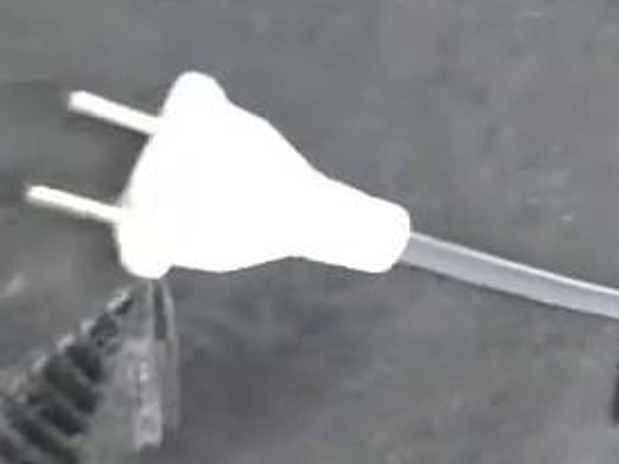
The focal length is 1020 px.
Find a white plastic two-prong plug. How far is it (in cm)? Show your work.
Pixel: (223, 199)
Edge pixels: (170, 270), (269, 124)
Apparent size = sqrt((269 - 170)^2 + (270 - 124)^2) = 176 px
Actual size: about 2.3 cm
Depth = focal length * actual size / apparent size = 1020 * 2.3 / 176 = 13.3 cm
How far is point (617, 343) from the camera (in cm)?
17.5
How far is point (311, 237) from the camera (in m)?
0.139
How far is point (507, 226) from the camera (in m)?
0.154
